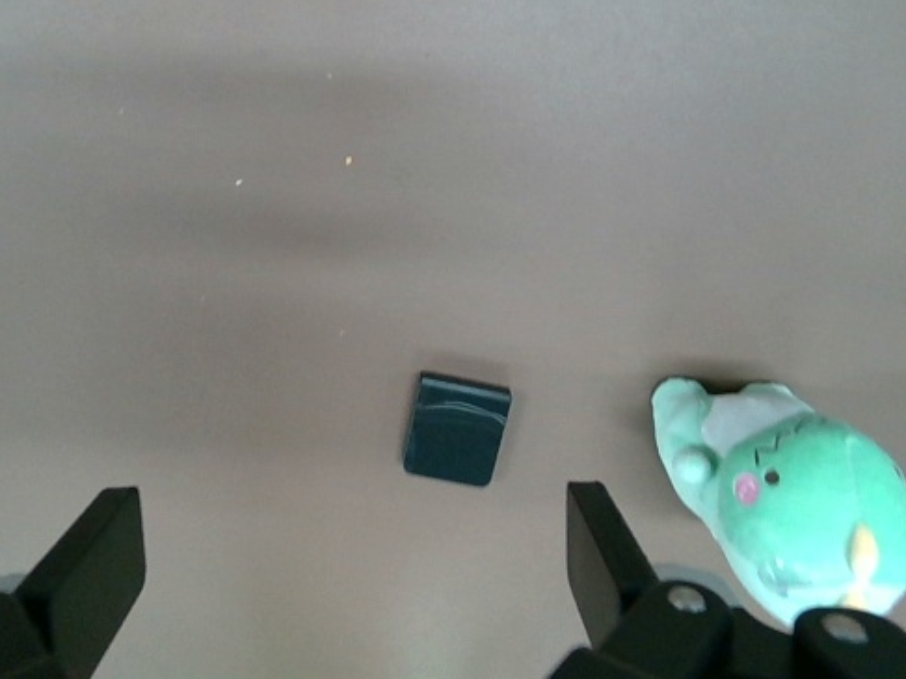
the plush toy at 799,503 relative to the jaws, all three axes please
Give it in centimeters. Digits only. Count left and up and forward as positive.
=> -22.8, -11.1, 21.0
